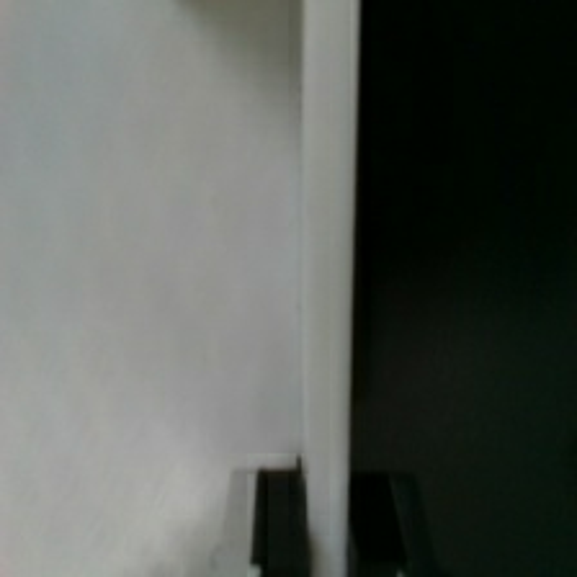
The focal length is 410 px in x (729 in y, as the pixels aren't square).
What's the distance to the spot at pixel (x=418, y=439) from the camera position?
Around 10.9 cm.
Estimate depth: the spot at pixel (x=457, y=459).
Around 11.1 cm.
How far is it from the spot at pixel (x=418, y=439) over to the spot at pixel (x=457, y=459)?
Around 1.1 cm.
